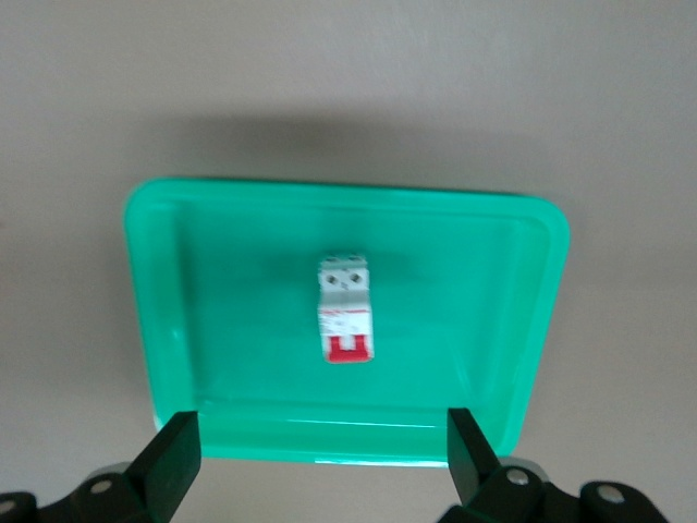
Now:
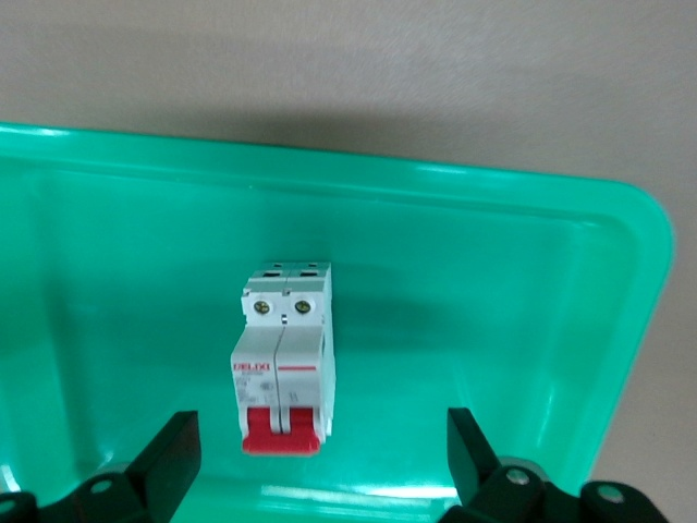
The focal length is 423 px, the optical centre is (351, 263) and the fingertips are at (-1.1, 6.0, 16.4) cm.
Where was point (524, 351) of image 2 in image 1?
[488, 303]
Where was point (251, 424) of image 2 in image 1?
[331, 345]
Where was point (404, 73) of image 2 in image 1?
[407, 135]
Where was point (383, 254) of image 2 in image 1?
[399, 245]
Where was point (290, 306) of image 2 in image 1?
[347, 278]
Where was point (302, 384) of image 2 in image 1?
[360, 321]
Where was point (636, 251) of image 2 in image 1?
[549, 237]
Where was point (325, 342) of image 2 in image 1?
[369, 299]
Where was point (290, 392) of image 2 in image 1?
[353, 326]
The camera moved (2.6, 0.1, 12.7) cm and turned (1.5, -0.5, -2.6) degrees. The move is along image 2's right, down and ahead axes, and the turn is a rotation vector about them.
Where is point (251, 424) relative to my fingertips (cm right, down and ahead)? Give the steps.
In image 1: (331, 345)
Lens distortion: small
Corrected for the turn = (331, 345) rotated by (-1.5, 0.5, 2.6) degrees = (331, 356)
Parallax in x = 331 - 251 = 80 px
Pixels from centre = 331 - 351 = -20 px
Depth = (focal length * move right - pixels from centre * move ahead) / parallax = (423 * 2.6 - (-20) * 12.7) / 80 = (1099.8 - (-254)) / 80 = 1353.8 / 80 = 16.9 cm
Right of the camera = (x - centre x) * depth / focal length = (251 - 351) * 16.9 / 423 = -4.0 cm
Down from the camera = (y - centre y) * depth / focal length = (424 - 263) * 16.9 / 423 = 6.4 cm
Offset = (right, down, depth) - fingertips = (-4.0, 6.4, 16.9) - (-1.1, 6.0, 16.4) = (-2.9, 0.4, 0.5) cm
If I closed now, would that point be between the fingertips? maybe
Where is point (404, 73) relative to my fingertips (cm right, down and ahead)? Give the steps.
In image 1: (407, 135)
Lens distortion: small
Corrected for the turn = (407, 135) rotated by (-1.5, 0.5, 2.6) degrees = (416, 150)
Parallax in y = 150 - 73 = 77 px
Pixels from centre = 150 - 263 = -113 px
Depth = (focal length * move down - pixels from centre * move ahead) / parallax = (423 * 0.1 - (-113) * 12.7) / 77 = (42.3 - (-1435.1)) / 77 = 1477.4 / 77 = 19.2 cm
Right of the camera = (x - centre x) * depth / focal length = (404 - 351) * 19.2 / 423 = 2.4 cm
Down from the camera = (y - centre y) * depth / focal length = (73 - 263) * 19.2 / 423 = -8.6 cm
Offset = (right, down, depth) - fingertips = (2.4, -8.6, 19.2) - (-1.1, 6.0, 16.4) = (3.5, -14.6, 2.8) cm
If I closed now, would that point be between the fingertips? no
